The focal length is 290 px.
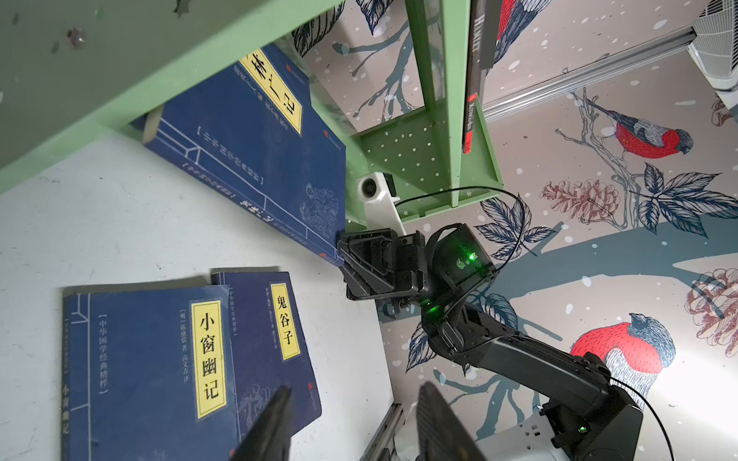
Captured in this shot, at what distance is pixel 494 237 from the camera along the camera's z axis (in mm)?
838

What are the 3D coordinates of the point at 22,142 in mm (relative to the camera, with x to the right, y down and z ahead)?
(-158, -37, 124)

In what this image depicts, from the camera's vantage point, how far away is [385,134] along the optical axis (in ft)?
1.953

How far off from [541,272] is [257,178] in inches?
31.77

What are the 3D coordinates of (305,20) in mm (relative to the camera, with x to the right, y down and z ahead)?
(-21, -65, 96)

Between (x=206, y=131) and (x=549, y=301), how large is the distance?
858mm

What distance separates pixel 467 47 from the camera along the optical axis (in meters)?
0.140

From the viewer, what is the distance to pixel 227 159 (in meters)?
0.168

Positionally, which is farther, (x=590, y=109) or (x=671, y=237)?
(x=590, y=109)

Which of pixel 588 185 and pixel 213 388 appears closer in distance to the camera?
pixel 213 388

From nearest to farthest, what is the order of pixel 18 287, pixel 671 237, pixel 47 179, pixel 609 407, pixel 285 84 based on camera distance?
pixel 18 287 → pixel 47 179 → pixel 285 84 → pixel 609 407 → pixel 671 237

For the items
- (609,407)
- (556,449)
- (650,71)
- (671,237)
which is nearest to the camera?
(609,407)

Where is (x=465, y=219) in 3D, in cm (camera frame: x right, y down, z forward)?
(28.3, -3.2, 87.2)

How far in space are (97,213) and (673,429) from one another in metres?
1.079

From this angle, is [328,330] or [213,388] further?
[328,330]

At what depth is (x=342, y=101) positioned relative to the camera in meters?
0.742

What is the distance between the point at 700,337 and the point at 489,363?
639mm

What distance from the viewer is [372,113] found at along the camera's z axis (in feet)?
2.686

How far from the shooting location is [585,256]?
76.3cm

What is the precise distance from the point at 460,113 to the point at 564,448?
0.459 metres

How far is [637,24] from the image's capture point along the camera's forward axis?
72.8 centimetres

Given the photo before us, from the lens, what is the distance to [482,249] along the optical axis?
0.359m

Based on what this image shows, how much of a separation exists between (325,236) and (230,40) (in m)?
0.184
